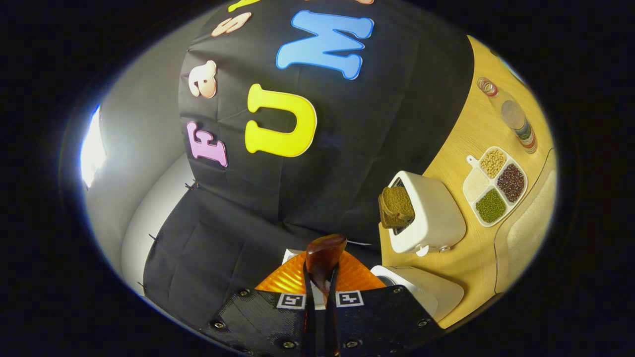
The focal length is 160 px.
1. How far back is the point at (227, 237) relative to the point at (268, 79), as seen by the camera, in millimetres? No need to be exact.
451 mm.
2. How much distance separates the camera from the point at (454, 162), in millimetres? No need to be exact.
344 mm.
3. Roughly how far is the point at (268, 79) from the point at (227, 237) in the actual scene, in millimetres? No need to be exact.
1072 mm.
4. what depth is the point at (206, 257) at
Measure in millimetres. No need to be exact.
752 mm.
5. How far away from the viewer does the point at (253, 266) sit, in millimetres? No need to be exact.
828 mm.
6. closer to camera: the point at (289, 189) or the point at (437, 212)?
The point at (437, 212).
